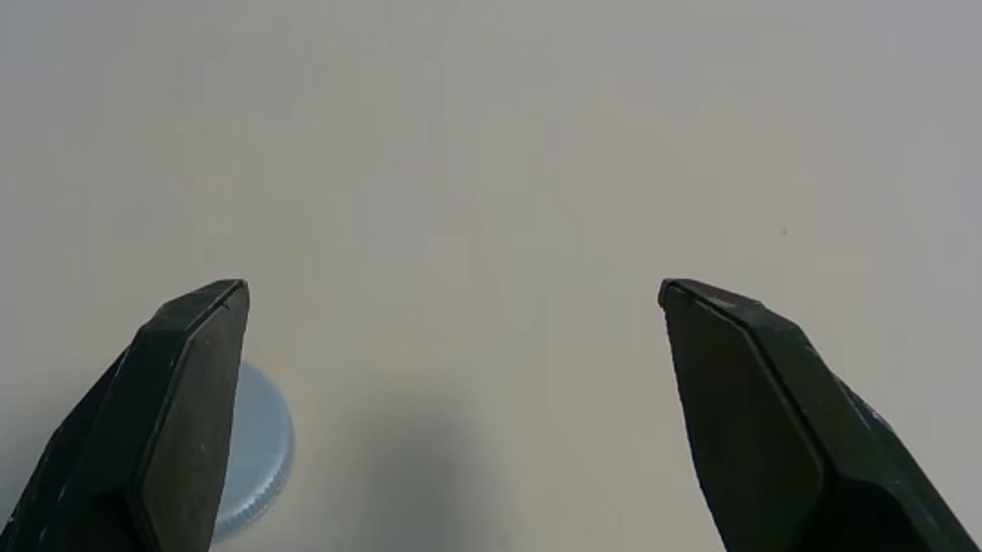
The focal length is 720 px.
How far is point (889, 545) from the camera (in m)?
0.073
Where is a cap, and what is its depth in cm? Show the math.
Location: (254, 449)
Endpoints: (248, 525), (271, 381)
Span in pixels = √((271 - 248)² + (525 - 381)²) = 146 px
Real span ≈ 3.7 cm
Depth = focal length · real span / span in pixels = 720 · 3.7 / 146 = 18.2 cm
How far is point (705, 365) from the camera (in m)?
0.108
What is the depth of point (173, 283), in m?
0.215
